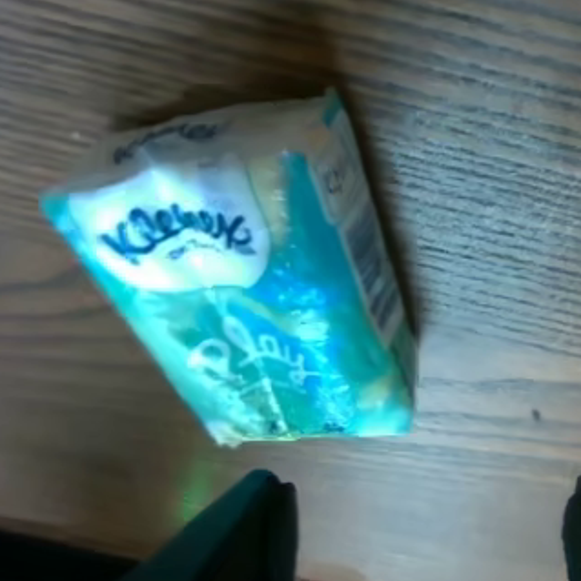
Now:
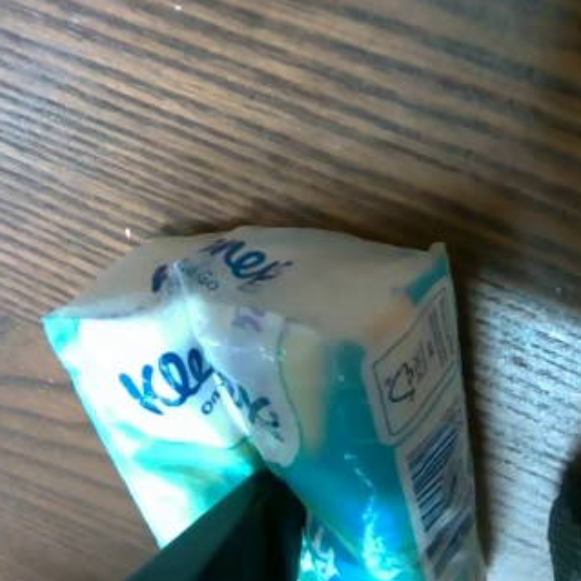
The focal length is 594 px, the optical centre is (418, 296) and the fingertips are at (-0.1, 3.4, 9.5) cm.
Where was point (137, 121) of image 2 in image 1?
[71, 41]
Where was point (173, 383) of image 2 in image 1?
[144, 233]
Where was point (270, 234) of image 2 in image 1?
[204, 115]
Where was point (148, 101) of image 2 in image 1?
[77, 23]
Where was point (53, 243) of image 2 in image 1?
[13, 157]
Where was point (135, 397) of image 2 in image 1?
[117, 252]
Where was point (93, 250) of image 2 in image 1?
[50, 157]
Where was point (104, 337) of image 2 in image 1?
[87, 205]
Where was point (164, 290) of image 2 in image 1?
[127, 162]
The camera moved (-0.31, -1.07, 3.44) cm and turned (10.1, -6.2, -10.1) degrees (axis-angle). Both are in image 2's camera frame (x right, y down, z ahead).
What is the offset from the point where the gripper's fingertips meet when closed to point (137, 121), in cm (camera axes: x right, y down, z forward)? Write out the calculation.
Match in image 1: (71, 41)
Lens distortion: small
Without the rotation = (71, 41) rotated by (-10.1, 6.2, 10.1) degrees = (205, 122)
Parallax in x = 205 - 137 = 68 px
Pixels from centre = 205 - 418 = -213 px
Depth = (focal length * move right - pixels from centre * move ahead) / parallax = (594 * (-0.31) - (-213) * 3.44) / 68 = (-184.14 - (-732.72)) / 68 = 548.58 / 68 = 8.1 cm
Right of the camera = (x - centre x) * depth / focal length = (137 - 418) * 8.1 / 594 = -3.8 cm
Down from the camera = (y - centre y) * depth / focal length = (121 - 296) * 8.1 / 594 = -2.4 cm
Offset = (right, down, depth) - fingertips = (-3.8, -2.4, 8.1) - (-0.1, 3.4, 9.5) = (-3.7, -5.8, -1.4) cm
Between the fingers? no
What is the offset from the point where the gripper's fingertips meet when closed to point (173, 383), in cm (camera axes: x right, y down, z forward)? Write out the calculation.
Match in image 1: (144, 233)
Lens distortion: small
Without the rotation = (144, 233) rotated by (-10.1, 6.2, 10.1) degrees = (226, 299)
Parallax in y = 299 - 383 = -84 px
Pixels from centre = 299 - 296 = 3 px
Depth = (focal length * move down - pixels from centre * move ahead) / parallax = (594 * (-1.07) - 3 * 3.44) / (-84) = (-635.58 - 10.32) / (-84) = -645.9 / (-84) = 7.7 cm
Right of the camera = (x - centre x) * depth / focal length = (173 - 418) * 7.7 / 594 = -3.2 cm
Down from the camera = (y - centre y) * depth / focal length = (383 - 296) * 7.7 / 594 = 1.1 cm
Offset = (right, down, depth) - fingertips = (-3.2, 1.1, 7.7) - (-0.1, 3.4, 9.5) = (-3.1, -2.3, -1.8) cm
Between the fingers? no
